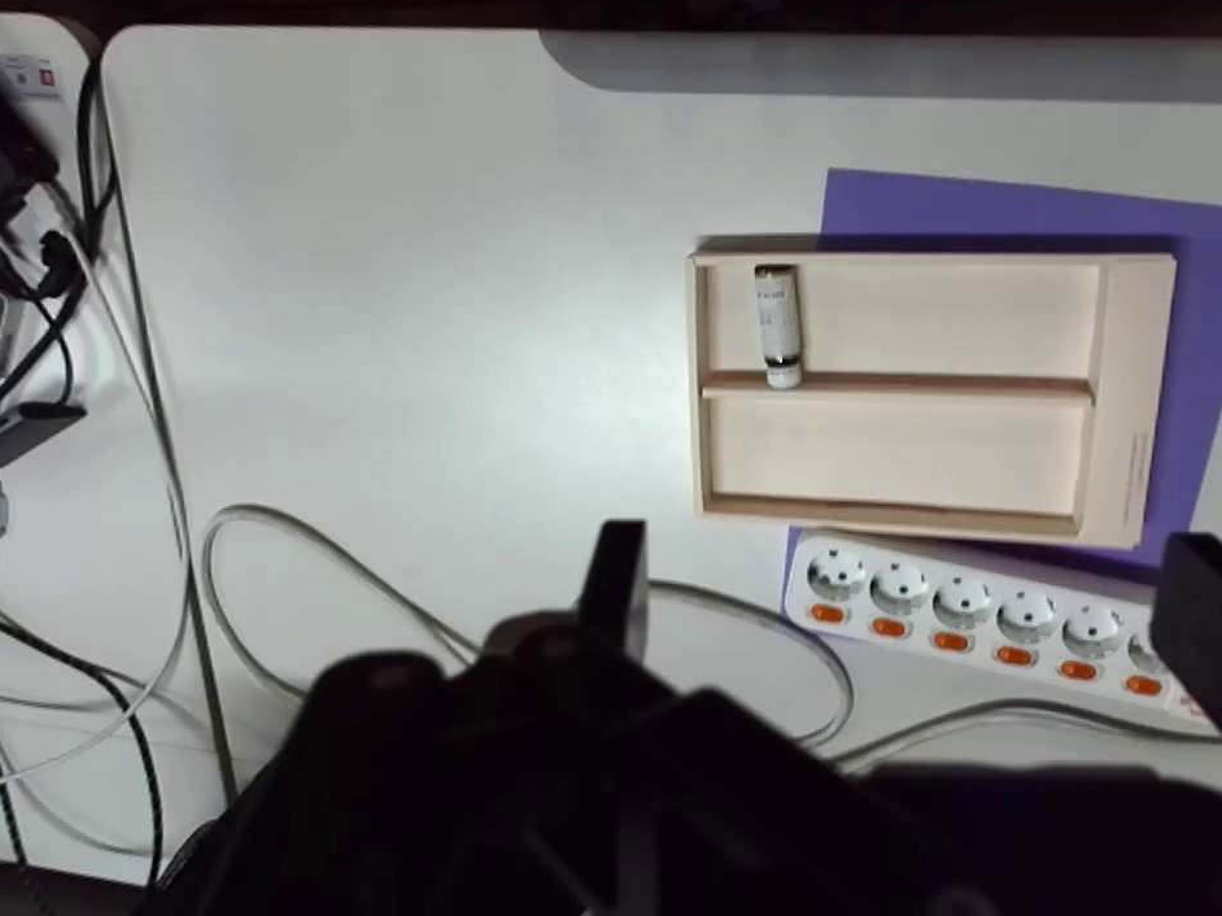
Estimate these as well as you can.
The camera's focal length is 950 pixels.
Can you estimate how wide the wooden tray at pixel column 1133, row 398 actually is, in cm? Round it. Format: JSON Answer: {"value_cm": 18}
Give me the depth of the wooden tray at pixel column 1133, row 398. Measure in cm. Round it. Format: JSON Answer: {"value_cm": 59}
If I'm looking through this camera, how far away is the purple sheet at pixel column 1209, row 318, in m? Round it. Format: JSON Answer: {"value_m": 0.58}
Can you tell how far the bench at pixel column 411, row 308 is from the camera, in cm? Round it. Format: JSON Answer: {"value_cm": 66}
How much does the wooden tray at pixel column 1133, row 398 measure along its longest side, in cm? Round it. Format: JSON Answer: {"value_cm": 29}
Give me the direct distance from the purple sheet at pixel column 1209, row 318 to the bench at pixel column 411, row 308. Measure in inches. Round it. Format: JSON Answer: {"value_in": 20}
